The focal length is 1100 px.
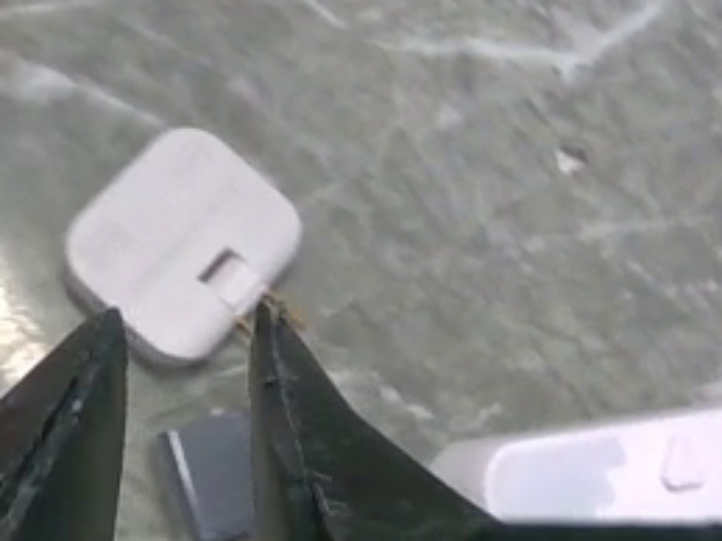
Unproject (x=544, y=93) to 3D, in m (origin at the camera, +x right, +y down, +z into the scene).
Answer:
(0.066, -0.065, 0.409)

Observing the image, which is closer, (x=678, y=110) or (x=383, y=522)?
(x=383, y=522)

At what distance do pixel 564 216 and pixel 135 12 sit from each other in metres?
0.17

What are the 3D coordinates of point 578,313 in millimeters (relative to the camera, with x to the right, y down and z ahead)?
(73, 14, 387)

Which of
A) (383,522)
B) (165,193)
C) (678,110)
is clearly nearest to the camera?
(383,522)

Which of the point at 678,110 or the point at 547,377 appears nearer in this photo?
the point at 547,377

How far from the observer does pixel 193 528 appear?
0.30 m

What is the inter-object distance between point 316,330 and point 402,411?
0.04 meters

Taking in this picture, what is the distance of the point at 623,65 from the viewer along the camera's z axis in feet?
1.39

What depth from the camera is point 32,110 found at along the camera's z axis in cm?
34.2

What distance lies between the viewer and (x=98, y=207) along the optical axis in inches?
12.78

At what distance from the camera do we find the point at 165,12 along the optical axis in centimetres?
36.8

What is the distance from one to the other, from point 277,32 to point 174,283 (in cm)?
10.6

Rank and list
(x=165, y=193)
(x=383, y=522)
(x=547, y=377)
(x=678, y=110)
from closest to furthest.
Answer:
1. (x=383, y=522)
2. (x=165, y=193)
3. (x=547, y=377)
4. (x=678, y=110)

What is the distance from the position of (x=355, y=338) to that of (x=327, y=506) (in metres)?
0.27

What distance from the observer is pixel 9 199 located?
0.33 m

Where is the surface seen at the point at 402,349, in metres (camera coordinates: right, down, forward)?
(0.012, 0.025, 0.361)

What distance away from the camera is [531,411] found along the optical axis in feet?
1.21

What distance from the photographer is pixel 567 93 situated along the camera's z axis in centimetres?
41.3

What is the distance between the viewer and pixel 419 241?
0.38 metres

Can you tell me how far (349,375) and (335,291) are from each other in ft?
0.09

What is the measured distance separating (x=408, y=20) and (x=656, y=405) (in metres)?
0.16
